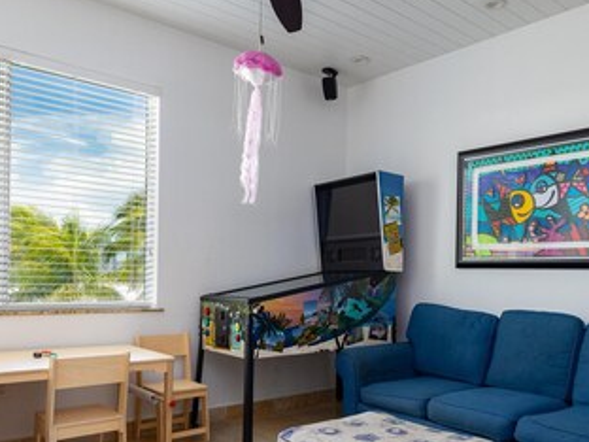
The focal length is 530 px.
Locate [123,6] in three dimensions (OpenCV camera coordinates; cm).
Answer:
(-112, -140, 375)

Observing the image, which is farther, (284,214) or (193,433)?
(284,214)

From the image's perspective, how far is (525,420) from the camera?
253 cm

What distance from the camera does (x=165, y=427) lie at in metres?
3.03

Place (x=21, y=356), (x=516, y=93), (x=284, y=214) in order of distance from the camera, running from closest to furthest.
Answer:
(x=21, y=356)
(x=516, y=93)
(x=284, y=214)

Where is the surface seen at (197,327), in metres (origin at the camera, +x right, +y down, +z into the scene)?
(-0.72, 0.82, 3.96)

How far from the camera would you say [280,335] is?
352 cm

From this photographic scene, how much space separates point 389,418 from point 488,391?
772 mm

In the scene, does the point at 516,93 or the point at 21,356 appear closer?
the point at 21,356

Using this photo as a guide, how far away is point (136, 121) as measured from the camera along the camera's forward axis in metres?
3.90

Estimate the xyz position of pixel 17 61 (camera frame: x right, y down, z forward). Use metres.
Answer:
(-1.66, -0.94, 3.41)

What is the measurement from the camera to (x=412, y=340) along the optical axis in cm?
371

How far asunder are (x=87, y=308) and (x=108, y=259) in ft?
1.20

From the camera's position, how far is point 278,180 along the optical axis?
14.8 feet

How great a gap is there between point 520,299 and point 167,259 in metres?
2.51

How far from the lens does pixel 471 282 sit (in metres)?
3.83

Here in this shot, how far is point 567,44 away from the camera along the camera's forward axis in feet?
11.4

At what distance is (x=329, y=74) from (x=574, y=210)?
235 cm

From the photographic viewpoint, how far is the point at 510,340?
3.21 m

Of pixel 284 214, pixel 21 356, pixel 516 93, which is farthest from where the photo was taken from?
pixel 284 214

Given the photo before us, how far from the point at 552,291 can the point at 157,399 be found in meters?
2.63

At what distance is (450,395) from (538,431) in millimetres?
594

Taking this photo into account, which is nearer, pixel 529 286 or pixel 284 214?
pixel 529 286
